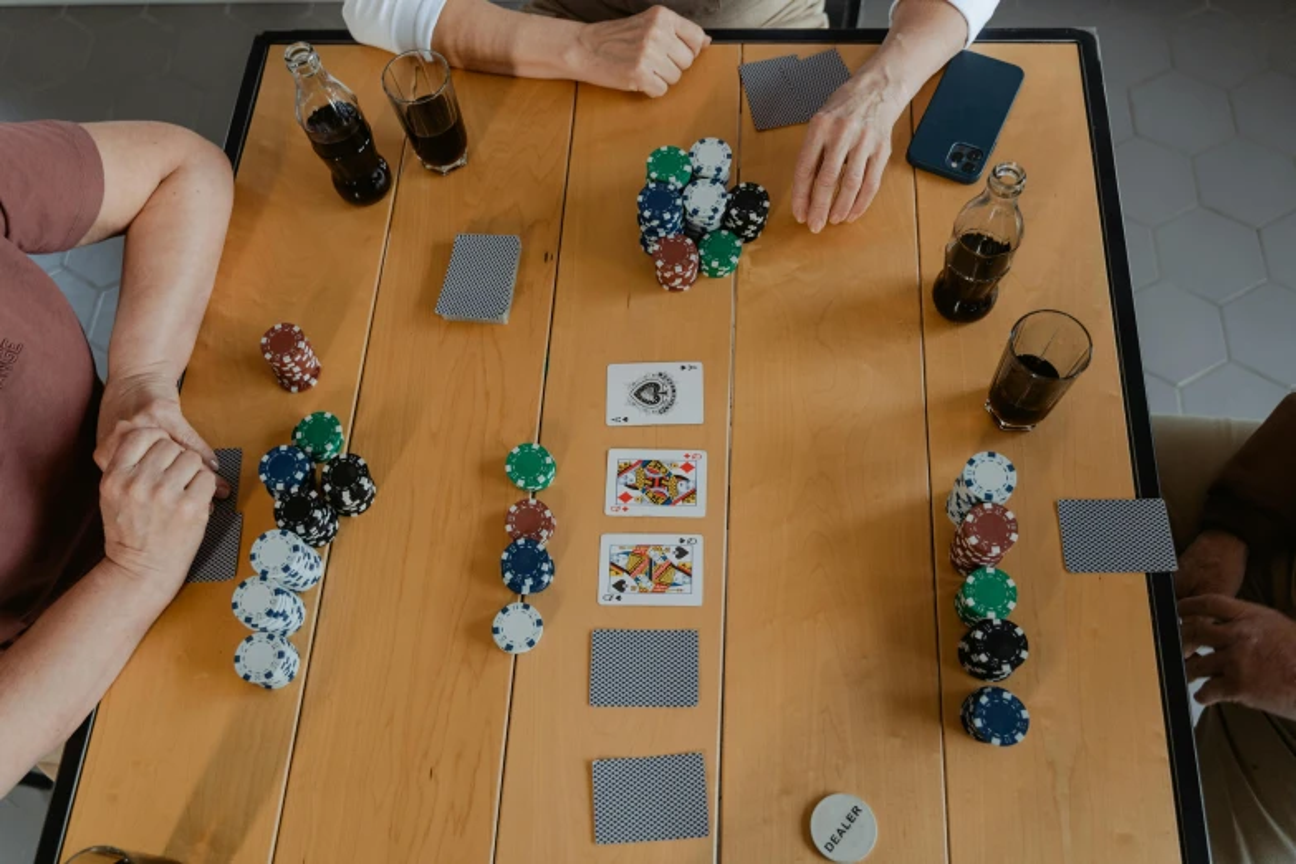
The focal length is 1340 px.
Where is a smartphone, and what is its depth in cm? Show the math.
Pixel: (965, 116)
Edge pixels: (934, 172), (997, 60)
Apparent size = √((997 - 934)² + (172 - 60)²) = 129 px
Real size ≈ 11.5 cm
Depth = focal length · real size / apparent size = 1340 · 11.5 / 129 = 119.5 cm
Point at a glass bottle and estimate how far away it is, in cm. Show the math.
Pixel: (336, 128)
Edge pixels: (293, 43), (374, 201)
Apparent size = √((374 - 293)² + (201 - 43)²) = 178 px
Real size ≈ 15.4 cm
Depth = focal length · real size / apparent size = 1340 · 15.4 / 178 = 115.9 cm
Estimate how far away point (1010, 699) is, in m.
0.958
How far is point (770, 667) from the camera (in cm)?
100.0
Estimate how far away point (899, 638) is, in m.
1.006
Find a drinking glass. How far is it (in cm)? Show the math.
Pixel: (427, 108)
Edge pixels: (406, 52), (452, 169)
Apparent size = √((452 - 406)² + (169 - 52)²) = 126 px
Real size ≈ 11.2 cm
Depth = focal length · real size / apparent size = 1340 · 11.2 / 126 = 119.1 cm
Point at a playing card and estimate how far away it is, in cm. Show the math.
Pixel: (1116, 537)
Edge pixels: (1061, 528), (1174, 543)
Apparent size = √((1174 - 1061)² + (543 - 528)²) = 114 px
Real size ≈ 8.6 cm
Depth = focal length · real size / apparent size = 1340 · 8.6 / 114 = 101.1 cm
